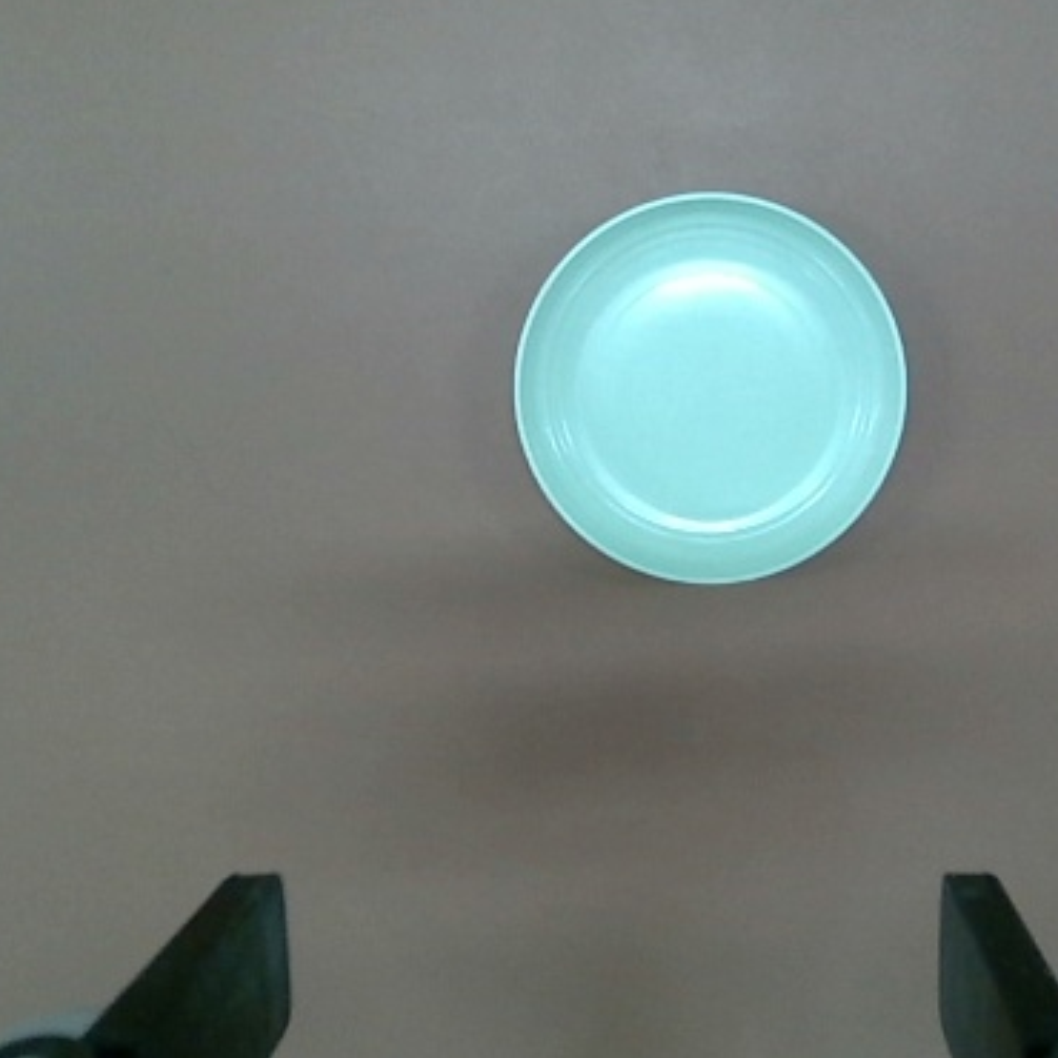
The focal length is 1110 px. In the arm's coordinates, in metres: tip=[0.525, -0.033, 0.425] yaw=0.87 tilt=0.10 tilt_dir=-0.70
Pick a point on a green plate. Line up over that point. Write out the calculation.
Green plate: pixel (713, 364)
Where the gripper would land: (666, 443)
Gap right in the picture ~ 0.025 m
Gap up in the picture ~ 0.041 m
Picture right, in the arm's axes = (cos(yaw), sin(yaw)) = (cos(0.87), sin(0.87)) = (0.645, 0.764)
Picture up, in the arm's axes = (-sin(yaw), cos(yaw)) = (-0.764, 0.645)
Move = gap right * picture right + gap up * picture up = 0.025 * (0.645, 0.764) + 0.041 * (-0.764, 0.645) = (-0.015, 0.046) m
Goal = tip + move = (0.525, -0.033) + (-0.015, 0.046) = (0.510, 0.013) m
Length of the move = sqrt((-0.015)**2 + 0.046**2) = 0.048 m
Lined up to begin with (within 0.02 m)? 0.048 >= 0.02, so no
